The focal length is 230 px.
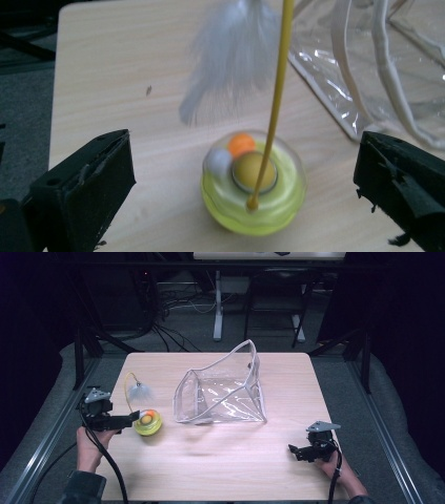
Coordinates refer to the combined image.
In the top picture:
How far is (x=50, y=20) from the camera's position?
48.45 inches

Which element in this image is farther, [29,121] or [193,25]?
[29,121]

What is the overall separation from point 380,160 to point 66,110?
0.992 ft

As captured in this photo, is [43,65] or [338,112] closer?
[338,112]

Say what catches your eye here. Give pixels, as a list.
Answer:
- white feather [231,57]

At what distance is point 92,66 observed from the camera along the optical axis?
0.304m

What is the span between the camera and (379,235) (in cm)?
21.8

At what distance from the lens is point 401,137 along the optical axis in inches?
10.95

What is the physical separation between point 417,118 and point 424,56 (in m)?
0.148

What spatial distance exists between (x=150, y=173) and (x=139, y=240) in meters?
0.062

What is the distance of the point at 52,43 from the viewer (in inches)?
46.97

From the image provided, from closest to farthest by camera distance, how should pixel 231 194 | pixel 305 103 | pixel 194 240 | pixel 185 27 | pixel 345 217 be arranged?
pixel 231 194 < pixel 194 240 < pixel 345 217 < pixel 305 103 < pixel 185 27

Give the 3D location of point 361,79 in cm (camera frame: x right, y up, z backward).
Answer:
(20.5, 6.9, -33.3)

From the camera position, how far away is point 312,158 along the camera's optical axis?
10.12 inches

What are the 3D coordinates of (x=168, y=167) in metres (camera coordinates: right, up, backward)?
(-0.056, -0.043, -0.238)

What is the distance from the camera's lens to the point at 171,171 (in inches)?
9.28

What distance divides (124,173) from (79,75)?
27.3 centimetres

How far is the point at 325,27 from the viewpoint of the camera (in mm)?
398
